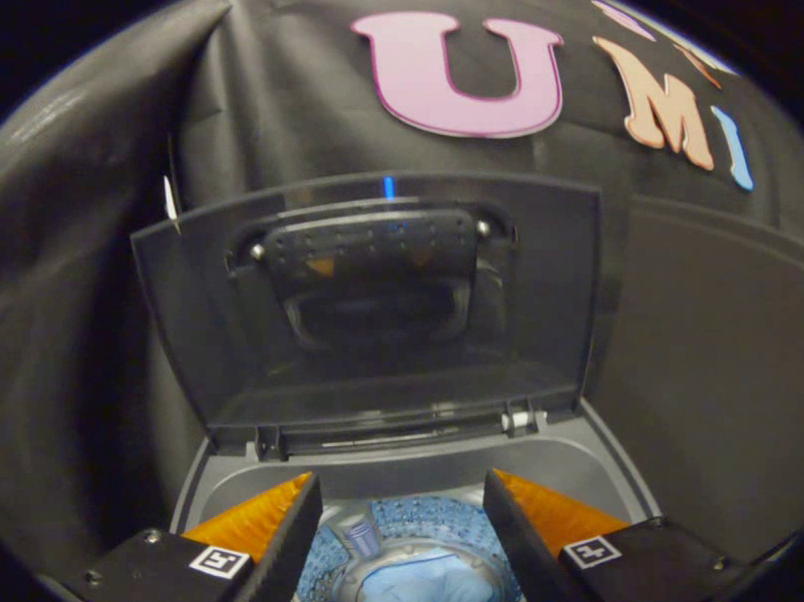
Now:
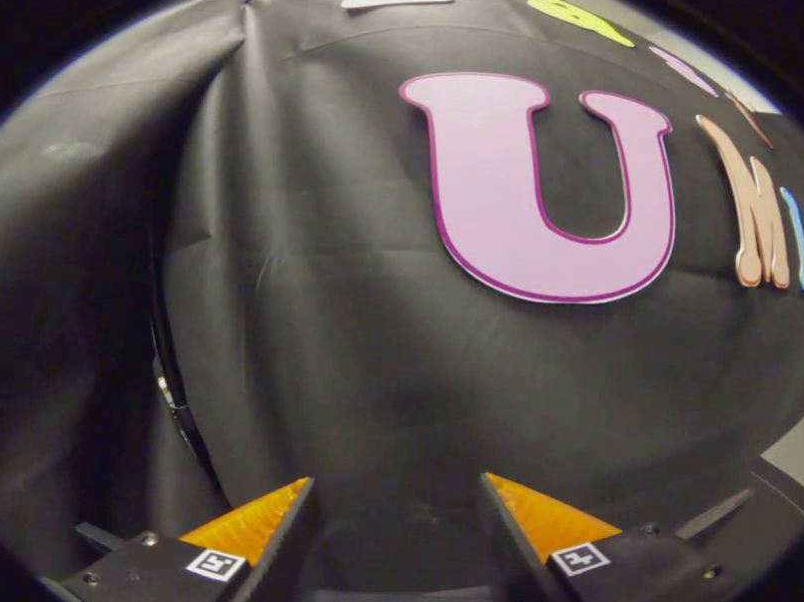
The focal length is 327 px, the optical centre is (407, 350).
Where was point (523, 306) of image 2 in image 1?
[446, 140]
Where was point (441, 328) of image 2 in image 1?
[383, 155]
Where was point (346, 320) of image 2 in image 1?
[316, 156]
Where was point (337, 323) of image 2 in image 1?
[309, 158]
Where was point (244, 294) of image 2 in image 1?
[244, 147]
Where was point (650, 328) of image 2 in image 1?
[551, 160]
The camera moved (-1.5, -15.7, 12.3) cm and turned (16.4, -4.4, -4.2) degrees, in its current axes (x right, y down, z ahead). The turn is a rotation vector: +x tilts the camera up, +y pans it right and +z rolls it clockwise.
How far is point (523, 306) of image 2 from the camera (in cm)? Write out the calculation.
Match in image 1: (446, 140)
Lens distortion: too large to triangulate
Depth ≈ 29.2 cm
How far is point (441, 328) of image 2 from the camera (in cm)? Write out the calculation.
Match in image 1: (383, 155)
Lens distortion: too large to triangulate
Depth ≈ 30.0 cm
